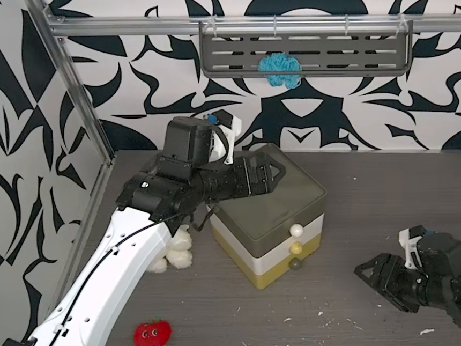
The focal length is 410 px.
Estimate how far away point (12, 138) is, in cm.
83.9
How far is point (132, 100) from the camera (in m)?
1.12
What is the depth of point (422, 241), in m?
0.62
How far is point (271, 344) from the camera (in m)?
0.87
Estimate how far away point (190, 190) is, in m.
0.54
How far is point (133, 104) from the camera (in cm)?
112.7
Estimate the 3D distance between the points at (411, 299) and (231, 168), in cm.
36.6
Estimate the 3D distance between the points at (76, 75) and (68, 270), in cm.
49.6
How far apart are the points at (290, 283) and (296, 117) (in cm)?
48.6
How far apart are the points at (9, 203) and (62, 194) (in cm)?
15.3
